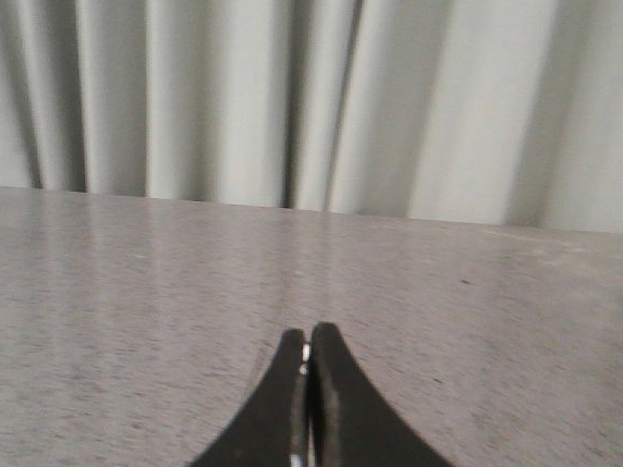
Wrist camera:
In the real scene, the spot at column 203, row 226 and the spot at column 437, row 167 are separated by 30.6 cm, point to point.
The estimated depth of the spot at column 158, row 432 from the camera is 30.6 cm.
The additional distance from the camera to the spot at column 437, row 167, beyond the spot at column 583, row 316, is 22.5 cm.
The spot at column 59, row 157 is farther from the camera than the spot at column 516, row 318 by 28.8 cm.
